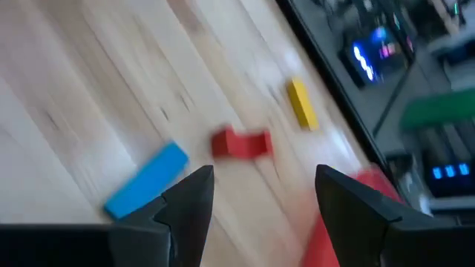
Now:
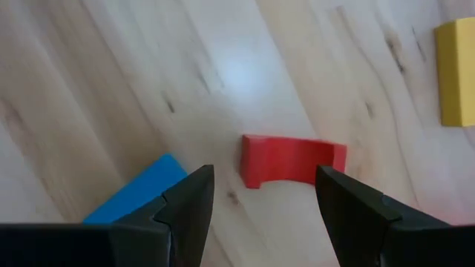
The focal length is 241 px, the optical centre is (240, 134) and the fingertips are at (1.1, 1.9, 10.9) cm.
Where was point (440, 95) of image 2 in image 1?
[296, 115]
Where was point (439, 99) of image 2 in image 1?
[296, 117]
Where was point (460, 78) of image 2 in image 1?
[301, 105]
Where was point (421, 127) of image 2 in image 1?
[293, 130]
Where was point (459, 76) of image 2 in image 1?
[301, 104]
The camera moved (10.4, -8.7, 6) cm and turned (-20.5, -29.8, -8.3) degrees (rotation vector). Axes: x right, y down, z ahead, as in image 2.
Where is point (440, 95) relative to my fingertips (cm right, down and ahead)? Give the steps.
Same point in image 1: (296, 115)
Lens distortion: small
With the camera's turn undone = (296, 115) rotated by (20.5, 29.8, 8.3) degrees = (496, 20)
Shift in y = 20 - 95 = -75 px
Pixels from centre = 20 - 134 = -114 px
Depth = (focal length · move down - pixels from centre · move ahead) / shift = (241 · (-8.7) - (-114) · 6) / (-75) = (-2096.7 - (-684)) / (-75) = -1412.7 / (-75) = 18.8 cm
Right of the camera ≈ 15.8 cm
Down from the camera ≈ -3.1 cm
From the fingertips = (right, down, depth) - fingertips = (15.8, -3.1, 18.8) - (1.1, 1.9, 10.9) = (14.7, -5.0, 7.9) cm
If I closed now, would that point be between the fingertips? no
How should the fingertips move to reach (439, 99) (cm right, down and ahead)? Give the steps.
Same point in image 1: (296, 117)
Lens distortion: small
With the camera's turn undone = (296, 117) rotated by (20.5, 29.8, 8.3) degrees = (494, 23)
Shift in y = 23 - 99 = -76 px
Pixels from centre = 23 - 134 = -111 px
Depth = (focal length · move down - pixels from centre · move ahead) / shift = (241 · (-8.7) - (-111) · 6) / (-76) = (-2096.7 - (-666)) / (-76) = -1430.7 / (-76) = 18.8 cm
Right of the camera ≈ 15.7 cm
Down from the camera ≈ -2.7 cm
From the fingertips = (right, down, depth) - fingertips = (15.7, -2.7, 18.8) - (1.1, 1.9, 10.9) = (14.6, -4.6, 7.9) cm
If I closed now, would that point be between the fingertips? no
